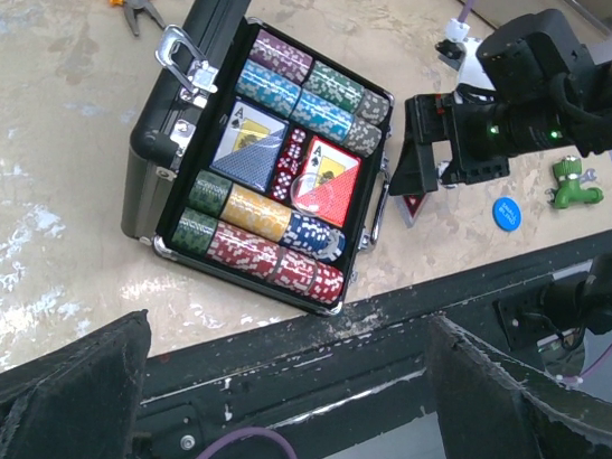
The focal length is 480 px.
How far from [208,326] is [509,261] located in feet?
1.434

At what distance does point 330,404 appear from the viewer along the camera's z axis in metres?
0.516

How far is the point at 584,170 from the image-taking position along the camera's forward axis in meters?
0.791

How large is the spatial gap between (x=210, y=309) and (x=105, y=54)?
0.958ft

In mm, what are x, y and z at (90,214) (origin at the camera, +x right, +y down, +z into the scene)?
(-210, -15, 471)

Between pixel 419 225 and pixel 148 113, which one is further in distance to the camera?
pixel 419 225

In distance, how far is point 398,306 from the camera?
588 millimetres

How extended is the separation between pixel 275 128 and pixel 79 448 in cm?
47.2

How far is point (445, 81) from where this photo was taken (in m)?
0.710

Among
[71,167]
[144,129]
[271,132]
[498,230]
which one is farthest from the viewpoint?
[498,230]

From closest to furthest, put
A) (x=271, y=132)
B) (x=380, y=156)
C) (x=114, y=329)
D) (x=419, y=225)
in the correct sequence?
(x=114, y=329) < (x=271, y=132) < (x=380, y=156) < (x=419, y=225)

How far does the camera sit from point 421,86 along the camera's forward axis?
68.7 centimetres

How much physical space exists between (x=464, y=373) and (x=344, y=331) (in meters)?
0.450

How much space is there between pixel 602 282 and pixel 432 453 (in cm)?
28.8

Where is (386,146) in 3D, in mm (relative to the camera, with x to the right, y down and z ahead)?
(107, -110, 638)

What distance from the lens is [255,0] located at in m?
0.608

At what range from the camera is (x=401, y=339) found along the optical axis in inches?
22.56

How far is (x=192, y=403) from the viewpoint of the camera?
46.6cm

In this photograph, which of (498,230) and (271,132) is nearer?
(271,132)

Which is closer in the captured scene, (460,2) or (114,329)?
(114,329)

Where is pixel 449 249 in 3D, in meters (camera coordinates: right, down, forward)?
(0.191, 0.026, 0.638)

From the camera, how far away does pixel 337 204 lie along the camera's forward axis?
1.814 ft

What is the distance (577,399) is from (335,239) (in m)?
0.444
